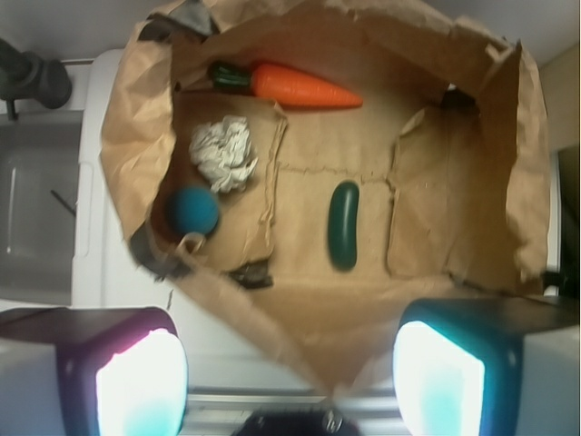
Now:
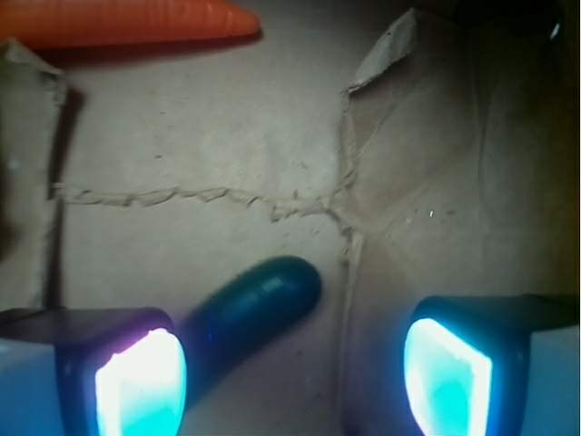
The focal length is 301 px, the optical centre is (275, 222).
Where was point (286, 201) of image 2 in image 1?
[368, 175]
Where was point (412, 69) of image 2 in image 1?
[422, 127]
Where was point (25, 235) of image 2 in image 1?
[260, 181]
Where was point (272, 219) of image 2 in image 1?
[362, 182]
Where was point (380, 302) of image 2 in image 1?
[404, 218]
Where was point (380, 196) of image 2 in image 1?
[406, 176]
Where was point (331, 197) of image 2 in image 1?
[387, 175]
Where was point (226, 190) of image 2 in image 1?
[345, 169]
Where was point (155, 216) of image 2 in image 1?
[315, 177]
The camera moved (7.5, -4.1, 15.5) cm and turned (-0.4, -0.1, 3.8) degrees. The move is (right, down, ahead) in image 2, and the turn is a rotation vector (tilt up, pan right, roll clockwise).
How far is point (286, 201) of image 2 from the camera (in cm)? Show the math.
In image 1: (368, 175)
Lens distortion: small
With the camera's turn undone = (368, 175) rotated by (0.4, 0.1, -3.8) degrees = (365, 167)
Shift in x = 365 - 286 = 79 px
Pixels from centre = 365 - 275 = 90 px
Depth = (focal length * move right - pixels from centre * move ahead) / shift = (301 * 7.5 - 90 * 15.5) / 79 = (2257.5 - 1395) / 79 = 862.5 / 79 = 10.9 cm
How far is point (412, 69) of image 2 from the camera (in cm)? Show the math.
In image 1: (422, 127)
Lens distortion: small
With the camera's turn undone = (422, 127) rotated by (0.4, 0.1, -3.8) degrees = (416, 115)
Shift in y = 115 - 69 = 46 px
Pixels from centre = 115 - 222 = -107 px
Depth = (focal length * move down - pixels from centre * move ahead) / shift = (301 * (-4.1) - (-107) * 15.5) / 46 = (-1234.1 - (-1658.5)) / 46 = 424.4 / 46 = 9.2 cm
